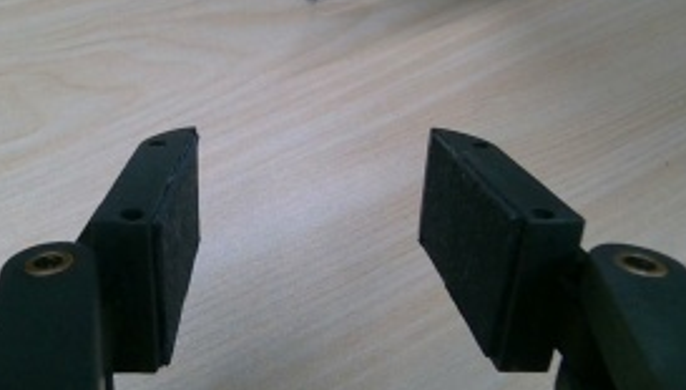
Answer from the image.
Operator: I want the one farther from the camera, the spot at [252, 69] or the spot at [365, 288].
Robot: The spot at [252, 69]
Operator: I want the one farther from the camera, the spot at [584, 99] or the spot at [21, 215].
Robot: The spot at [584, 99]
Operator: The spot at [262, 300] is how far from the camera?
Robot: Approximately 14.4 centimeters
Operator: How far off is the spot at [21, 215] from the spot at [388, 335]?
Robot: Approximately 10.5 centimeters
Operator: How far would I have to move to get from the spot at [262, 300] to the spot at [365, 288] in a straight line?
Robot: Approximately 2.8 centimeters
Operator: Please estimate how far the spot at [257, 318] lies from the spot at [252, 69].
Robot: Approximately 8.9 centimeters
